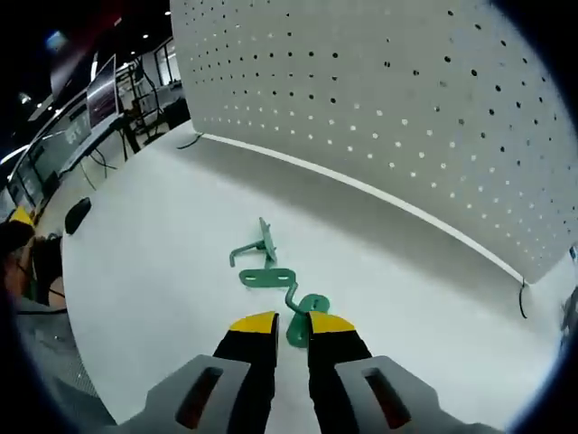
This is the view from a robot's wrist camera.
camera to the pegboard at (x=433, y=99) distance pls 103 mm
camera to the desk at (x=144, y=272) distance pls 159 mm
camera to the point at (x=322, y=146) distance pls 215 mm
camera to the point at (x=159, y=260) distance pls 169 mm
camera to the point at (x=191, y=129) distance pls 396 mm
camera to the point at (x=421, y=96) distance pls 109 mm
